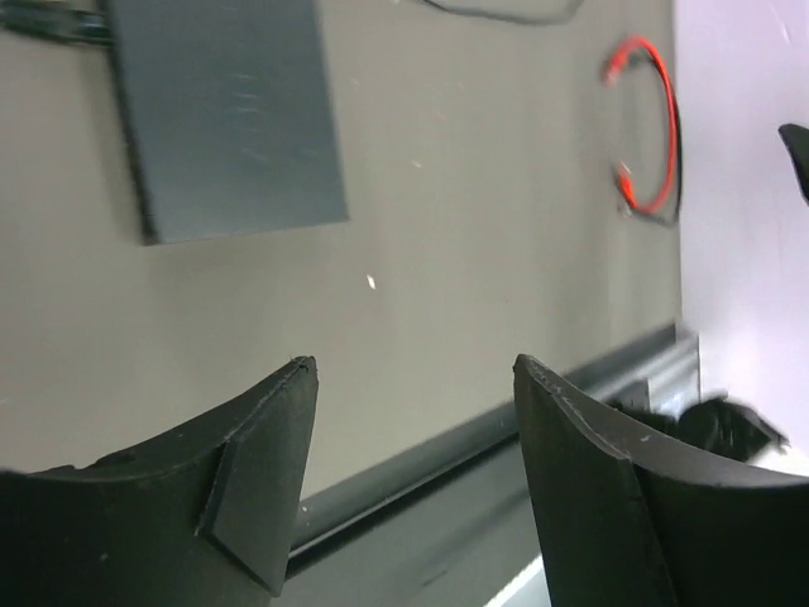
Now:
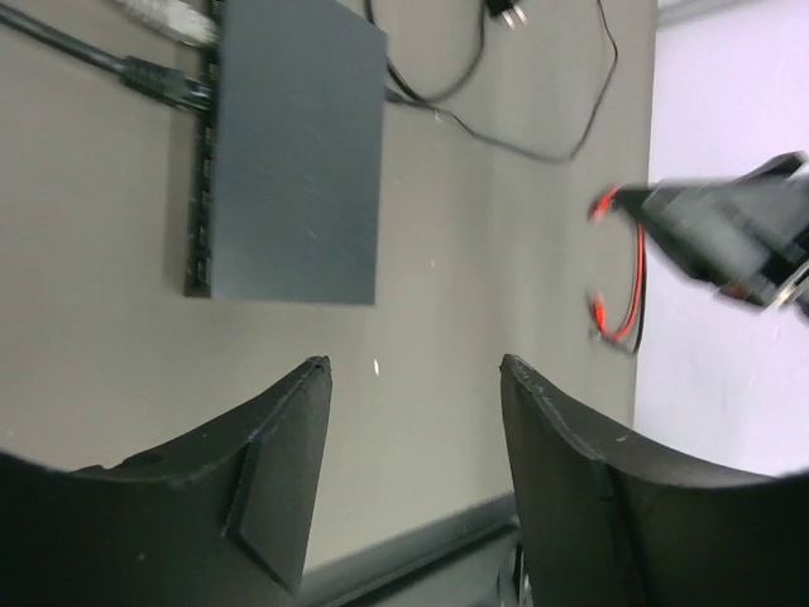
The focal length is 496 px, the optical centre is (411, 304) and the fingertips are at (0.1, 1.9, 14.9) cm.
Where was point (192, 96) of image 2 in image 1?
[84, 29]
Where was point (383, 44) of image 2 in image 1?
out of view
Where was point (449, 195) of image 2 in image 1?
[422, 85]
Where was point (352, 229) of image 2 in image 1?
[305, 143]
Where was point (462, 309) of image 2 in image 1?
[459, 207]
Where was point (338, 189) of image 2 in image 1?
[278, 101]
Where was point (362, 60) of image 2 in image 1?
out of view
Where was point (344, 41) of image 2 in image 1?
out of view
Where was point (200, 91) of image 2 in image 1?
[94, 21]
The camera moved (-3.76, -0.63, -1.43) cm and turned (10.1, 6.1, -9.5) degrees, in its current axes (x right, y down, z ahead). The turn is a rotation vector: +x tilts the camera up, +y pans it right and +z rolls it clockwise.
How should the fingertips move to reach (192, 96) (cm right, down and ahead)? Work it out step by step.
Same point in image 1: (84, 29)
Lens distortion: small
With the camera's turn undone = (84, 29) rotated by (-10.1, -6.1, 9.5) degrees = (80, 67)
Disparity in x = 80 - 192 = -112 px
Pixels from centre = 80 - 411 = -331 px
Depth = (focal length * move right - pixels from centre * move ahead) / disparity = (496 * (-3.76) - (-331) * (-1.43)) / (-112) = (-1864.96 - 473.33) / (-112) = -2338.29 / (-112) = 20.9 cm
Right of the camera = (x - centre x) * depth / focal length = (192 - 411) * 20.9 / 496 = -9.2 cm
Down from the camera = (y - centre y) * depth / focal length = (96 - 304) * 20.9 / 496 = -8.8 cm
Offset = (right, down, depth) - fingertips = (-9.2, -8.8, 20.9) - (0.1, 1.9, 14.9) = (-9.3, -10.7, 6.0) cm
Between the fingers? no
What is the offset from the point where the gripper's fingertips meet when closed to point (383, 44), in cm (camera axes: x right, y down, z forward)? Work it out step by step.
Same point in image 1: out of view, so can't triangulate
Depth ~ 28.2 cm
Right of the camera = (x - centre x) * depth / focal length = (383 - 411) * 28.2 / 496 = -1.6 cm
Down from the camera = (y - centre y) * depth / focal length = (44 - 304) * 28.2 / 496 = -14.8 cm
Offset = (right, down, depth) - fingertips = (-1.6, -14.8, 28.2) - (0.1, 1.9, 14.9) = (-1.7, -16.7, 13.3) cm
Between the fingers? no
